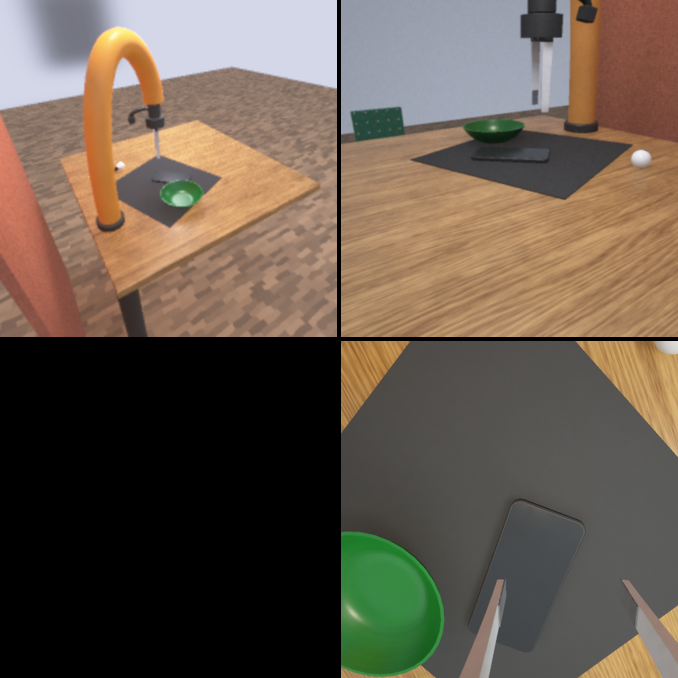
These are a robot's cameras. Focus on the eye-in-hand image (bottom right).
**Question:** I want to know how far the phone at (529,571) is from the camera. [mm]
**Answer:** 247 millimeters

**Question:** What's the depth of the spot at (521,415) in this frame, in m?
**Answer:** 0.224 meters

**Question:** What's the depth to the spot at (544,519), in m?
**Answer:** 0.233 meters

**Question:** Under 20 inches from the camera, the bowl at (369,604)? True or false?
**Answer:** true

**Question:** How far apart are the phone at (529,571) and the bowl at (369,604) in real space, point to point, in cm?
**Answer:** 17.1 centimeters

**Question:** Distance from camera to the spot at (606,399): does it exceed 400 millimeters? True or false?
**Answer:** false

